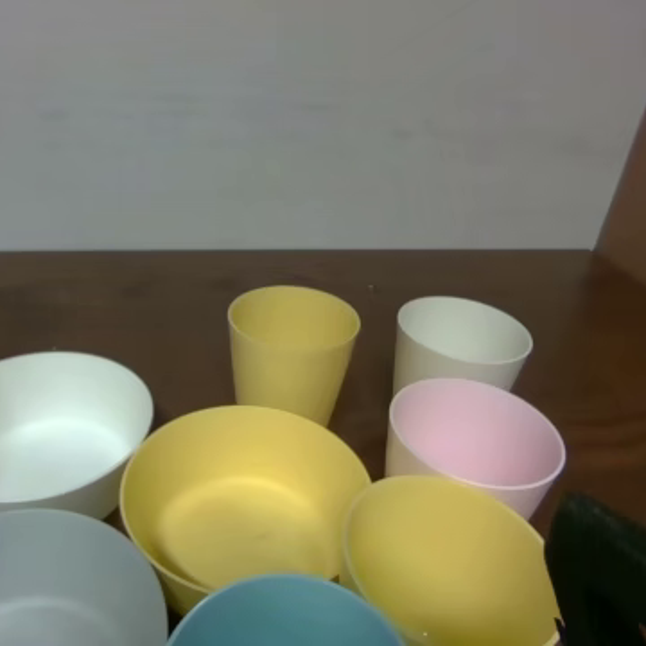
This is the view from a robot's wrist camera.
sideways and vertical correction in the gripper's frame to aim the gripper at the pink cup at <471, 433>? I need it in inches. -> Right 4.3 in, down 4.3 in.
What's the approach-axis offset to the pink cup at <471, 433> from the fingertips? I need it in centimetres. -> 18.4 cm.
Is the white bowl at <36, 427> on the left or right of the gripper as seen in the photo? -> Left.
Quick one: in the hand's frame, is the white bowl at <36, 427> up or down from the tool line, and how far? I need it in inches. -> Down 5.4 in.
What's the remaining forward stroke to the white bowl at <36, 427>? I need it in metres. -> 0.224 m.
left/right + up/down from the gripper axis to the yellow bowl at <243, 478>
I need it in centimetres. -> Left 1.1 cm, down 15.0 cm.
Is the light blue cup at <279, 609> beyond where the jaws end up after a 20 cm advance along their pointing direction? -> No.
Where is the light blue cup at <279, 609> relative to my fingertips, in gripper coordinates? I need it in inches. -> Right 0.2 in, down 3.8 in, forward 2.5 in.
